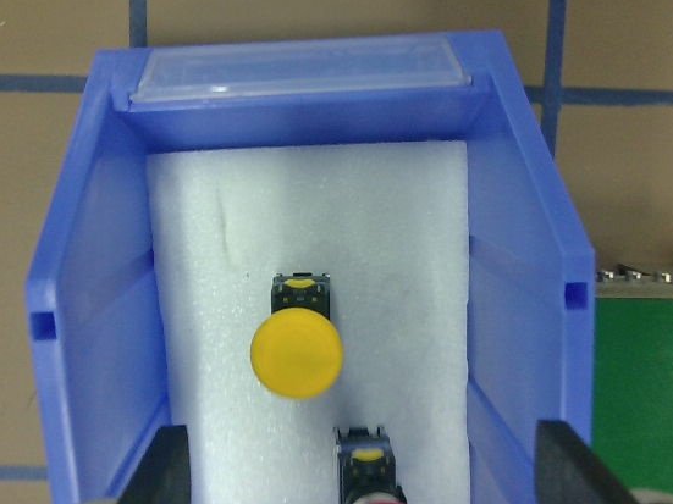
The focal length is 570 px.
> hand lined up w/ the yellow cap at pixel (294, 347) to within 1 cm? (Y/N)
N
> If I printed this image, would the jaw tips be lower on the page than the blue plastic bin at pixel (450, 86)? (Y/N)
Y
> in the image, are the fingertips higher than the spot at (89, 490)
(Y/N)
Y
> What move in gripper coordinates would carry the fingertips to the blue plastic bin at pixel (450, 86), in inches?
Right by 1.9 in, up by 4.5 in, forward by 4.4 in
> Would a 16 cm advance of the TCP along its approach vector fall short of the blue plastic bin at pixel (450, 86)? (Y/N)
N
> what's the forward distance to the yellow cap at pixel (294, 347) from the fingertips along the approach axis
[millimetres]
~73 mm
